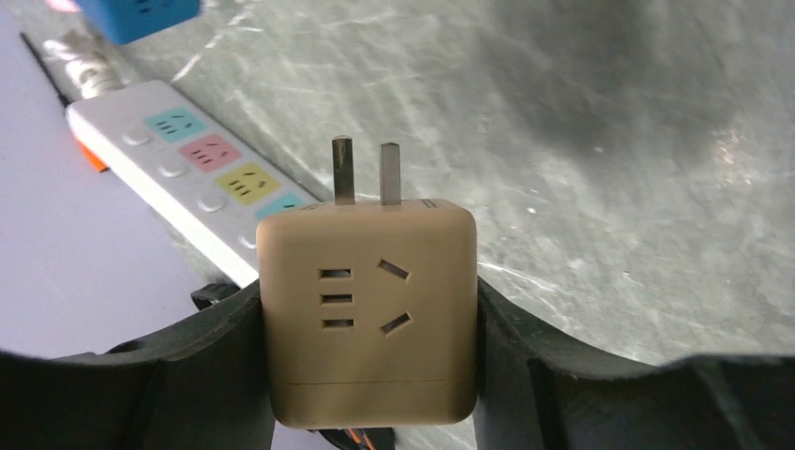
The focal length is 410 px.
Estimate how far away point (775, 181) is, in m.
0.13
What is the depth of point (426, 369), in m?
0.10
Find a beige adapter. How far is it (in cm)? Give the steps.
Position in the image: (368, 262)
Edges: (261, 285), (476, 277)
Apparent size = sqrt((476 - 261)^2 + (285 - 277)^2) = 215 px
Real size: about 5.4 cm
Distance = focal length * real size / apparent size = 410 * 5.4 / 215 = 10.3 cm
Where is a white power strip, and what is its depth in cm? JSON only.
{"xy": [208, 183], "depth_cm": 28.4}
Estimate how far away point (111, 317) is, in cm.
56.0
